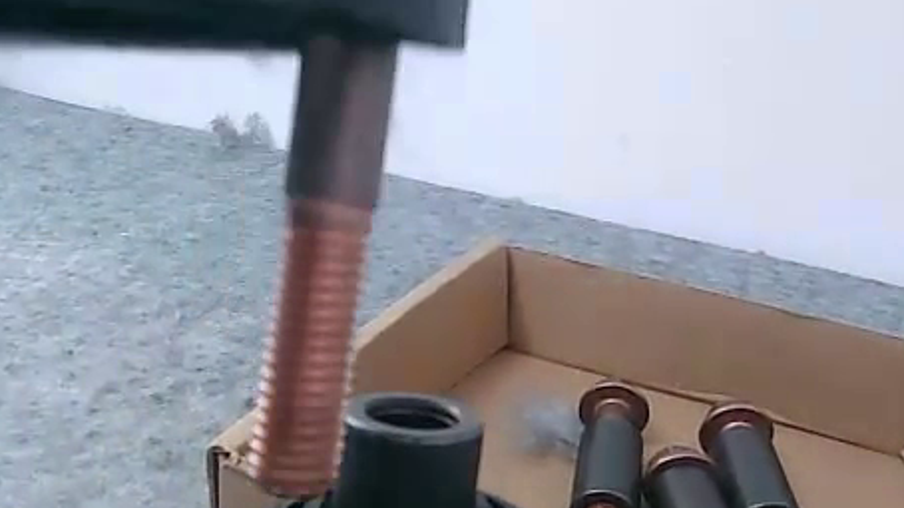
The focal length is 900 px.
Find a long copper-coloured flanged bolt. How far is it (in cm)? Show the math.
Location: (345, 78)
Opposite edges: (289, 497), (352, 45)
Apparent span = sqrt((352 - 289)^2 + (497 - 45)^2) = 456 px
Actual span: about 4.3 cm
Depth = focal length * actual span / apparent span = 900 * 4.3 / 456 = 8.5 cm
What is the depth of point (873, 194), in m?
0.397
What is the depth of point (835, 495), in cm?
26.6
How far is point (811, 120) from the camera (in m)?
0.396
